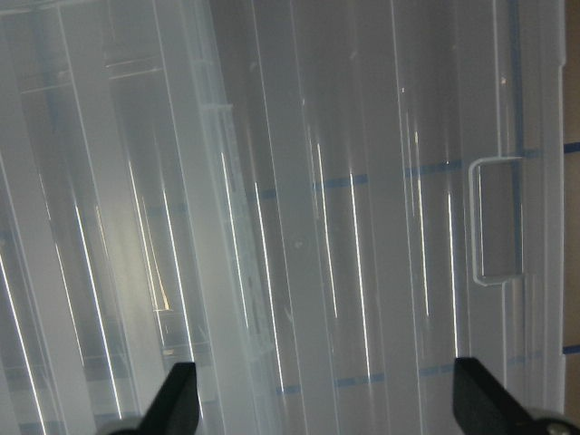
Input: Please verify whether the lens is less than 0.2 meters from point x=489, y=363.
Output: no
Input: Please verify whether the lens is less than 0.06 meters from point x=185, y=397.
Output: no
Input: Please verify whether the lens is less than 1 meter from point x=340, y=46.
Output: yes
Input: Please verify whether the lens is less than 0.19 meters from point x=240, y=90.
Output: no
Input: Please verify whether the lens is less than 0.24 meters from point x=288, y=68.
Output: no
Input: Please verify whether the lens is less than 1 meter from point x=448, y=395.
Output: yes
